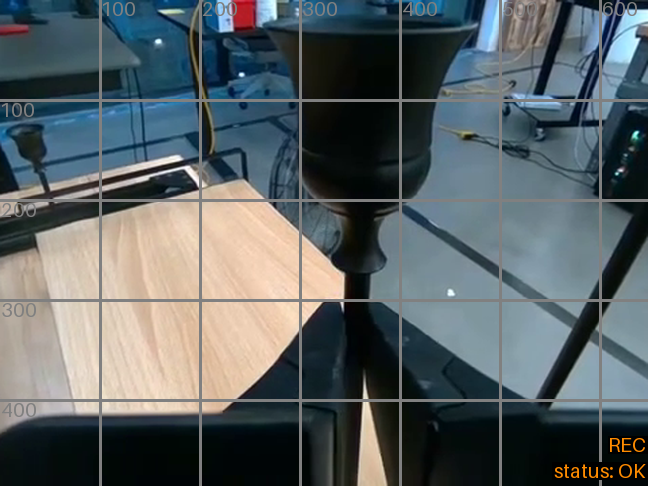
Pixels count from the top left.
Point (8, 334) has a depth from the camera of 412 mm.
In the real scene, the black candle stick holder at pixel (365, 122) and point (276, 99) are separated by 2999 mm, point to point.
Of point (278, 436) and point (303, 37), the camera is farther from point (303, 37).
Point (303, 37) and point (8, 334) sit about 466 mm from each other.
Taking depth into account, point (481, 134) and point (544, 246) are 1038 mm apart.
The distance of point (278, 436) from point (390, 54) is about 63 mm.
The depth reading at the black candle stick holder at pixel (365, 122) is 82 mm.
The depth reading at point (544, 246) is 1906 mm.
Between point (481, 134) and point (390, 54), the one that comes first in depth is point (390, 54).
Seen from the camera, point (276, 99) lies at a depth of 2912 mm.
